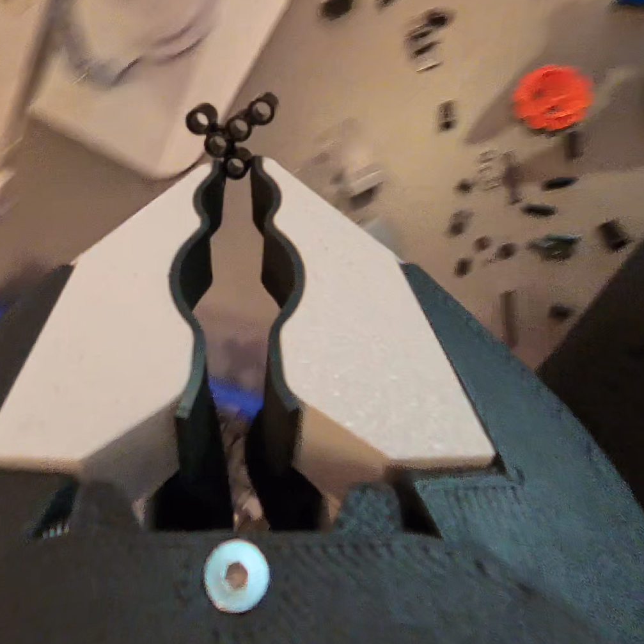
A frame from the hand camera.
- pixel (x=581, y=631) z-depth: 6 centimeters
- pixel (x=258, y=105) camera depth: 14 centimeters
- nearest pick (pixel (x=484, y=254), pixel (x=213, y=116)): pixel (x=213, y=116)
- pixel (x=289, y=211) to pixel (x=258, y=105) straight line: 5 centimeters
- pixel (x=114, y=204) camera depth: 34 centimeters
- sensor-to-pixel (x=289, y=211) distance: 11 centimeters
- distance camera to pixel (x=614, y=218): 33 centimeters
